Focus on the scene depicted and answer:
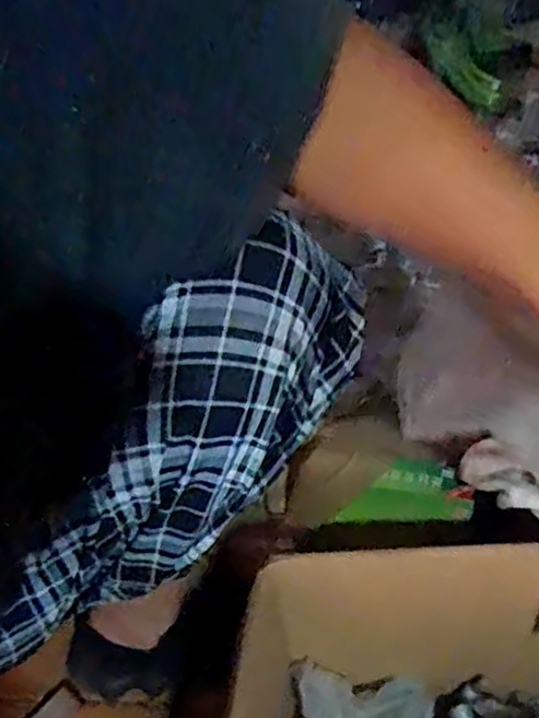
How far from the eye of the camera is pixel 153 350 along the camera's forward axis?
1.256ft

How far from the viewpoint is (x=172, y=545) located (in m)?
0.439

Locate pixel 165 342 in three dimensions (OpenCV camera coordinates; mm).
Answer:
(-52, -3, 383)

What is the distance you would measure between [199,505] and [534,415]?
198 millimetres

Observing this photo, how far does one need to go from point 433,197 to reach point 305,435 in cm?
17.9

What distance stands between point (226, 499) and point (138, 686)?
0.331m

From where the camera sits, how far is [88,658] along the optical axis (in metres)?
0.656

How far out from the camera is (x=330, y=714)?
0.454m

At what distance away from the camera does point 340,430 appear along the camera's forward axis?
55.5 centimetres

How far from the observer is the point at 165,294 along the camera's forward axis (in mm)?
385

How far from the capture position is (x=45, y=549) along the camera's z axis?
416 millimetres

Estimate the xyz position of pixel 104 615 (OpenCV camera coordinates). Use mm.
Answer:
(-142, 222, 588)

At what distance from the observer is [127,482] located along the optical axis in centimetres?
40.0

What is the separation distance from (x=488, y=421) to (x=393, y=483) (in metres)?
0.215

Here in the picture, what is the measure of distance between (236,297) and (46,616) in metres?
0.244

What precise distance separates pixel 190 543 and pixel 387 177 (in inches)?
9.54

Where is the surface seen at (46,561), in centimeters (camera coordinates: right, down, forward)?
(-13.3, 12.4, 42.1)

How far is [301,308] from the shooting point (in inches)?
15.79
